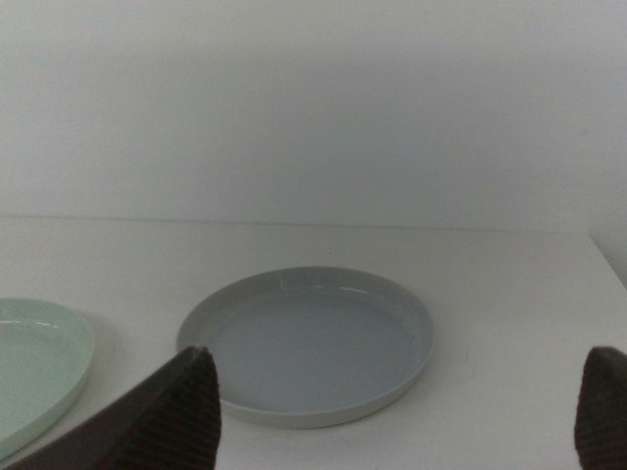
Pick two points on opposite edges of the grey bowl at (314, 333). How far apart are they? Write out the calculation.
True size ≈ 18.3 cm
Opposite edges: (178, 347), (430, 347)
Apparent size = 430 - 178 = 252 px
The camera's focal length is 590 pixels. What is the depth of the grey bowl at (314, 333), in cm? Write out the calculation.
Depth = focal length * true size / apparent size = 590 * 18.3 / 252 = 42.8 cm
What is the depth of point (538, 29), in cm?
56.3
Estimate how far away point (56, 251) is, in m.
0.588
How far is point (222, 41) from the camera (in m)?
0.580
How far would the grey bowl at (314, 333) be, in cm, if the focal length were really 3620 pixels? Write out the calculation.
Depth = focal length * true size / apparent size = 3620 * 18.3 / 252 = 262.9 cm
